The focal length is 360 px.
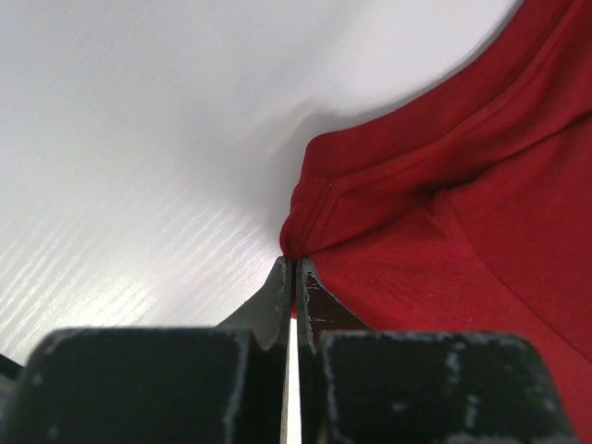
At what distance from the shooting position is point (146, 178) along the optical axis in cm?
15.9

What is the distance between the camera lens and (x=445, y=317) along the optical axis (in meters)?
0.160

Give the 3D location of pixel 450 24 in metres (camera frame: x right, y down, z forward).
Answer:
(0.063, -0.081, 0.147)

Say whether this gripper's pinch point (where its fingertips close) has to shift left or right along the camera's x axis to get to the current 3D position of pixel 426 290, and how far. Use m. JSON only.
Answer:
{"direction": "right", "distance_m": 0.057}

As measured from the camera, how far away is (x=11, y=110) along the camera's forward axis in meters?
0.147

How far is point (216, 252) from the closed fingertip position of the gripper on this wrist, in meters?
0.045

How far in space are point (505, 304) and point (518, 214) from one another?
44 mm

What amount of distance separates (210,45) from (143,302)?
0.411 feet

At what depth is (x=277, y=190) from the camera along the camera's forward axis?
164 mm

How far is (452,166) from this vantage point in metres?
0.143

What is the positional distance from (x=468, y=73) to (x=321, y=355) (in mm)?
140

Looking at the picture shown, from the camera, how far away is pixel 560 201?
0.487 ft

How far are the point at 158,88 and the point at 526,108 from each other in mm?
148

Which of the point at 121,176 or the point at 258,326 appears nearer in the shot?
the point at 258,326

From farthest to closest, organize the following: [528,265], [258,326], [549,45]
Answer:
[528,265] > [549,45] > [258,326]

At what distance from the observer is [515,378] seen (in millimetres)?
30

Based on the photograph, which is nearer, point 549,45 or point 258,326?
point 258,326

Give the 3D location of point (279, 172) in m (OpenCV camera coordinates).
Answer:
(-0.009, -0.021, 0.162)

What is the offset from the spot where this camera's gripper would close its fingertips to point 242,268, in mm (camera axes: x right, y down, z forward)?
(-26, 6, 26)

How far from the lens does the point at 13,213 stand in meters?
0.161

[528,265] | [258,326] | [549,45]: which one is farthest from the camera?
[528,265]

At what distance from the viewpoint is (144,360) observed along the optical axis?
3.1 cm

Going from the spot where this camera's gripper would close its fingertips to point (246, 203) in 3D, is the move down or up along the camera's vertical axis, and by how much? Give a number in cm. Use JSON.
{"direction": "up", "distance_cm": 2.5}

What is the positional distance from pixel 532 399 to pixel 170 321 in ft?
0.595

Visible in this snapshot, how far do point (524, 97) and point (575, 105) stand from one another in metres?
0.020

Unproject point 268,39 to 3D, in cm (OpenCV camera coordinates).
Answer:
(-1.3, -7.3, 14.5)
